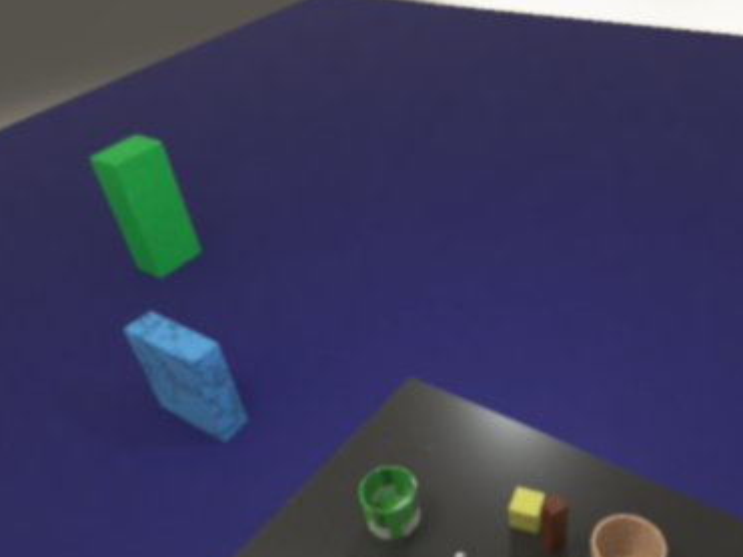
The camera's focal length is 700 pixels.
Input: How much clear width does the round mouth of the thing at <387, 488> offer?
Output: 3.1 inches
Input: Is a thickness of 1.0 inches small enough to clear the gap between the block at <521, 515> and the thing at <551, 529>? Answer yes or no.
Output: no
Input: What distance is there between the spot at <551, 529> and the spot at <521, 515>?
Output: 2.7 inches
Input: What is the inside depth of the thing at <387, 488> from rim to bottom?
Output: 2.6 inches
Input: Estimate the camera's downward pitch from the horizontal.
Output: 35°
